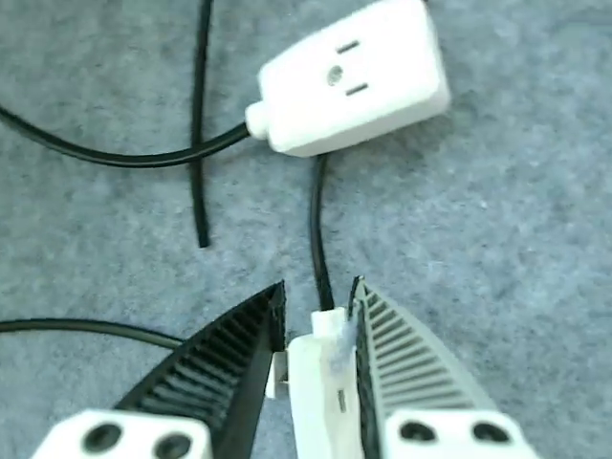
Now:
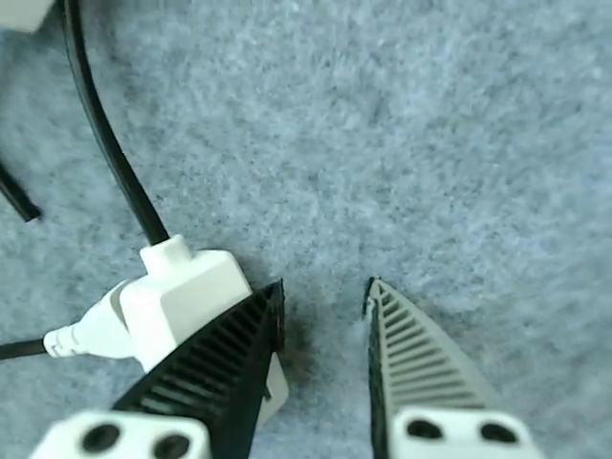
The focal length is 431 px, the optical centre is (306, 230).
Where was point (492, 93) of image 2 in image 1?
[594, 320]
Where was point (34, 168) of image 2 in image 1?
[227, 213]
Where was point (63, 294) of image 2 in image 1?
[190, 307]
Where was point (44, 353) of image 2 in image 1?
[144, 343]
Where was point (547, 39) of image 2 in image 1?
out of view
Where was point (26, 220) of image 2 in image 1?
[200, 246]
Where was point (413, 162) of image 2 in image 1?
[516, 339]
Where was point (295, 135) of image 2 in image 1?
[436, 281]
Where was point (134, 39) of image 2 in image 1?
[353, 169]
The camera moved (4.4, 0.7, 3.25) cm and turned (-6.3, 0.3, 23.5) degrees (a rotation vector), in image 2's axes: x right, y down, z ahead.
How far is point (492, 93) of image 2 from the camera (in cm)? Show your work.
In image 1: (594, 320)
Lens distortion: small
With the camera's turn undone = (594, 320) rotated by (6.3, -0.3, -23.5) degrees = (593, 152)
Parallax in x = 593 - 492 = 101 px
Pixels from centre = 593 - 306 = 287 px
Depth = (focal length * move right - pixels from centre * move ahead) / parallax = (431 * 4.4 - 287 * 3.25) / 101 = (1896.4 - 932.75) / 101 = 963.65 / 101 = 9.5 cm
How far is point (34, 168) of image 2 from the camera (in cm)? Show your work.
In image 1: (227, 213)
Lens distortion: small
With the camera's turn undone = (227, 213) rotated by (6.3, -0.3, -23.5) degrees = (214, 200)
Parallax in x = 214 - 34 = 180 px
Pixels from centre = 214 - 306 = -92 px
Depth = (focal length * move right - pixels from centre * move ahead) / parallax = (431 * 4.4 - (-92) * 3.25) / 180 = (1896.4 - (-299)) / 180 = 2195.4 / 180 = 12.2 cm
